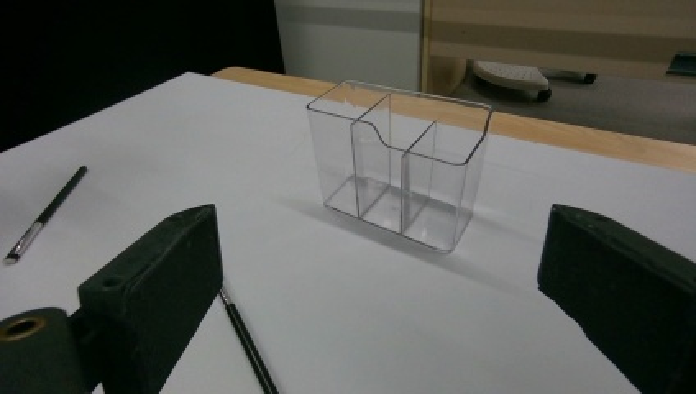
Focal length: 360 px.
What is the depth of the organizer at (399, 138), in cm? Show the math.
True size ~ 11.2 cm
Opposite edges: (378, 225), (402, 91)
Apparent size = sqrt((402 - 378)**2 + (225 - 91)**2) = 136 px
Distance = focal length * true size / apparent size = 360 * 11.2 / 136 = 29.6 cm
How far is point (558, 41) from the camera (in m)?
1.209
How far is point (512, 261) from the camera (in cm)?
26.9
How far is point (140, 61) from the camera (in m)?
1.211
